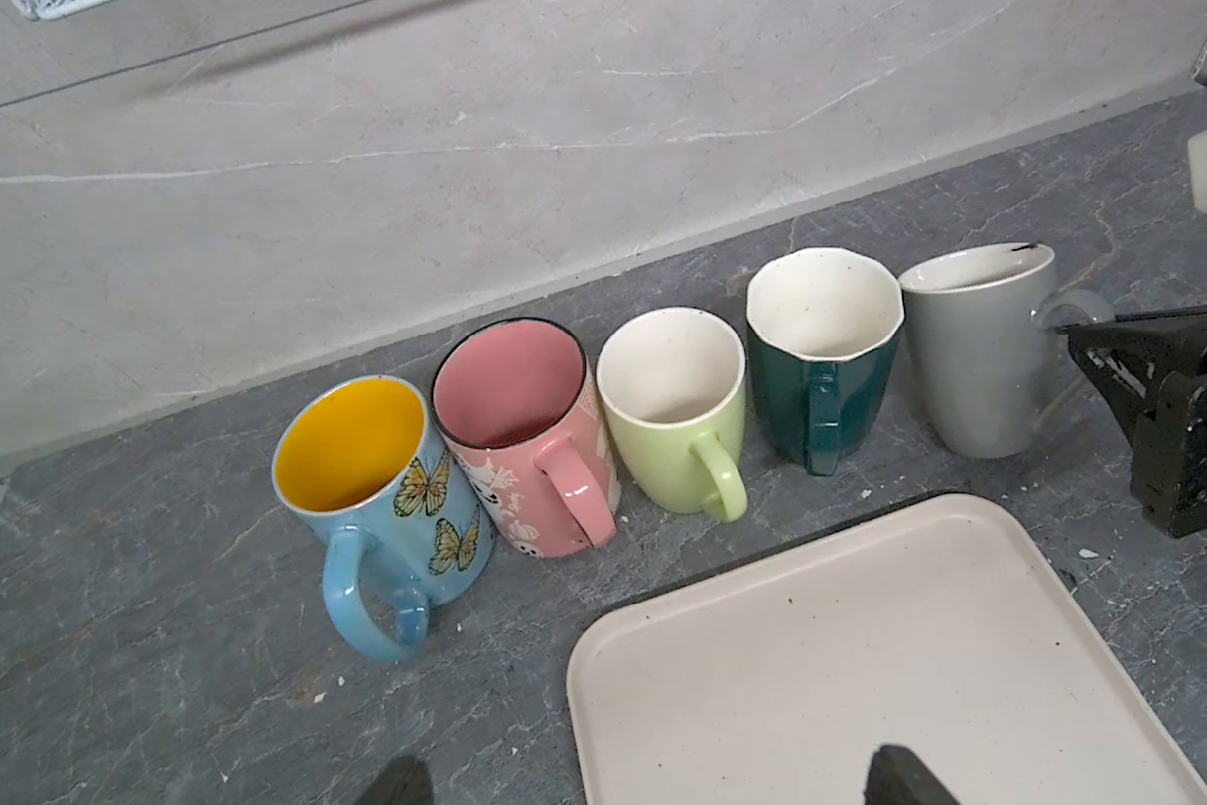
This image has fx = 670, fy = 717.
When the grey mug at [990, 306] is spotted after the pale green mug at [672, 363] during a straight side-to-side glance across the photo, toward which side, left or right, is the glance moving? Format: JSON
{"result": "right"}

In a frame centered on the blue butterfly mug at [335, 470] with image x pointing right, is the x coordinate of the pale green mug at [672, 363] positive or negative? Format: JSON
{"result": "positive"}

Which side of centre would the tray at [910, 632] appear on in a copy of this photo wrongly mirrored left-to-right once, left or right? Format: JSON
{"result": "left"}

